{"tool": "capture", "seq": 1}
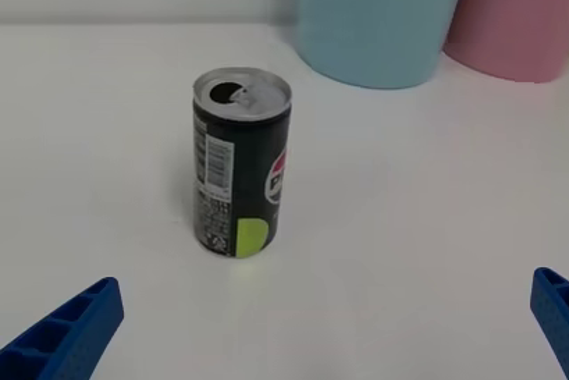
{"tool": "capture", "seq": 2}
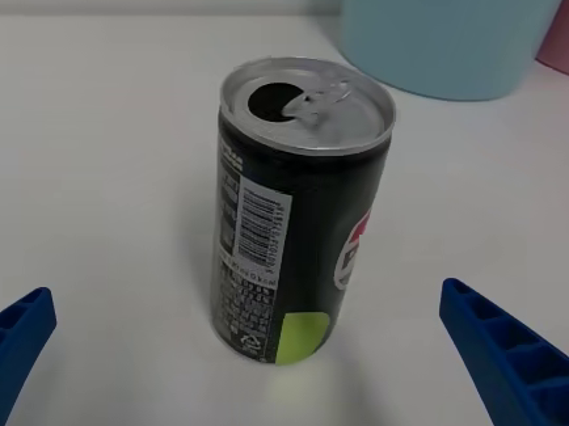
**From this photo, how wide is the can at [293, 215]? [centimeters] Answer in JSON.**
{"value_cm": 4.8}

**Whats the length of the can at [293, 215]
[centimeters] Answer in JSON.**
{"value_cm": 11.1}

